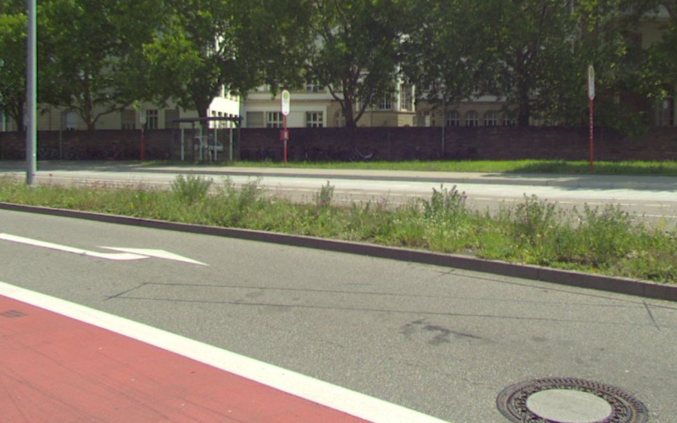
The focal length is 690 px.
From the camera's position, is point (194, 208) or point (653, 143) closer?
point (194, 208)

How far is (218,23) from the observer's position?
166ft

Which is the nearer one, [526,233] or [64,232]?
[526,233]

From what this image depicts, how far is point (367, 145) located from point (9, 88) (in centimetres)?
2617

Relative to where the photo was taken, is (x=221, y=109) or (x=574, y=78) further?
(x=221, y=109)

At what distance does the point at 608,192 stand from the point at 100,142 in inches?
1656

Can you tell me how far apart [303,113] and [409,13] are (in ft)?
132

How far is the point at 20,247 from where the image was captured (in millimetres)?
9645

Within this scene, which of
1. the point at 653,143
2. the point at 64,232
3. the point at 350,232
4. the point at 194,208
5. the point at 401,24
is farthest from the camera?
the point at 653,143

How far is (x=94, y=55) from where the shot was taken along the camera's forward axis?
4587 cm

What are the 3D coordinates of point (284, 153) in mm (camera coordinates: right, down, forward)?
(-3514, -3830, 45839)

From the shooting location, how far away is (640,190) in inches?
732

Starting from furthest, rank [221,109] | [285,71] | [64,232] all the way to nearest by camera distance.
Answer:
[221,109] > [285,71] > [64,232]

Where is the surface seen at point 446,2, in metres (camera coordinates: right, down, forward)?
(7.03, -13.17, 43.19)

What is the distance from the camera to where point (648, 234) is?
22.3ft

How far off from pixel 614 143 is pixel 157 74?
91.0 ft

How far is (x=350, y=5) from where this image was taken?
43.4 meters

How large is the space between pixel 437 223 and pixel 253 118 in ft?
232

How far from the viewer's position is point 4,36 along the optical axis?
144 feet

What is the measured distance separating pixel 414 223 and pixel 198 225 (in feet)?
11.2

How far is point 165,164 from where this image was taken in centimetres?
4081

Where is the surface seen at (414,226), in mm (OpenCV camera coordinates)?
(921, 166, 8202)

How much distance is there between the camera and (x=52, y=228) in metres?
11.4
